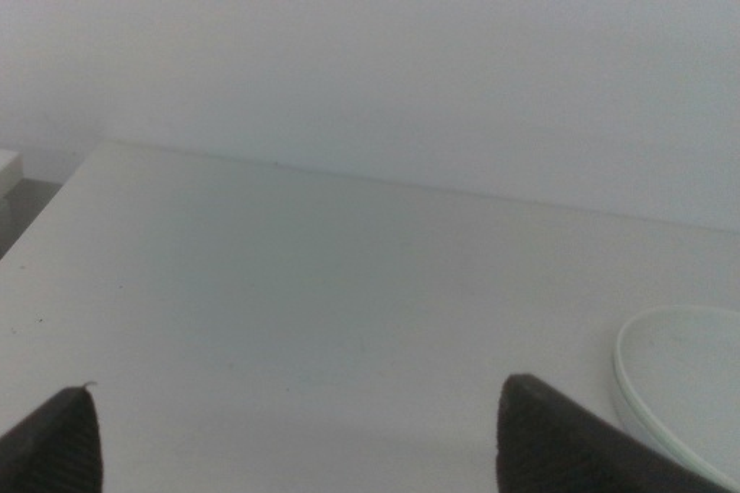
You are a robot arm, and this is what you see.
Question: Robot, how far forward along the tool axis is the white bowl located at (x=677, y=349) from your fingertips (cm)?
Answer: 28.2

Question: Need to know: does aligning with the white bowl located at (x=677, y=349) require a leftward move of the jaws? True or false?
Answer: False

